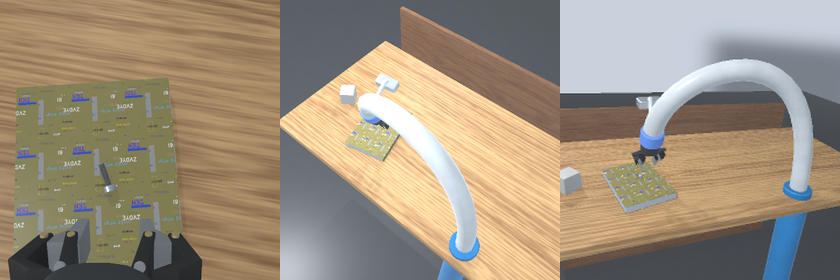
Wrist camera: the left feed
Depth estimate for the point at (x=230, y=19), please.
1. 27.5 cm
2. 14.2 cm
1.
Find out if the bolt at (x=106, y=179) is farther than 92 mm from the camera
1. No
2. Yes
2.
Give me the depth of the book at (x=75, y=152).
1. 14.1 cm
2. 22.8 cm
2.
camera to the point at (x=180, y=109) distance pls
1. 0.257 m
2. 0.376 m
1.
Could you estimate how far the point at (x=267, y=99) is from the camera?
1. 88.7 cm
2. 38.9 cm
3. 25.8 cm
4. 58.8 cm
3.
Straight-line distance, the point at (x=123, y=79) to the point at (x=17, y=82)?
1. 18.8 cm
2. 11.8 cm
2.
